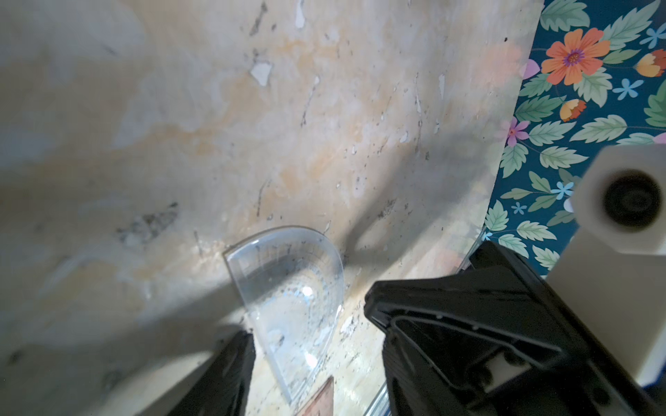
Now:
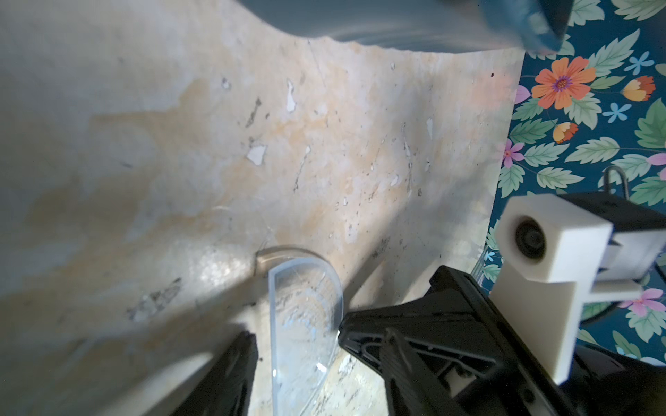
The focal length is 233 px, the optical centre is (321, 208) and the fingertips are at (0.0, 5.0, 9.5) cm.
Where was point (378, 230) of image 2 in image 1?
[385, 189]
